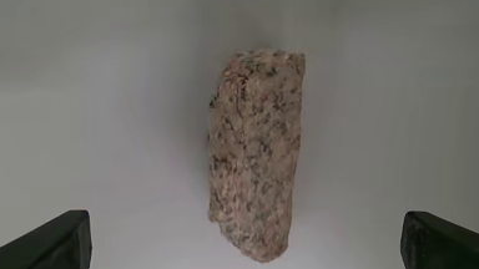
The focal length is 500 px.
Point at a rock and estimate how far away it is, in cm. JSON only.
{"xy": [255, 108], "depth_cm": 12.8}
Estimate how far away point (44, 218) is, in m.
0.165
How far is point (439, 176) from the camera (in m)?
0.177
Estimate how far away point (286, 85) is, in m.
0.132
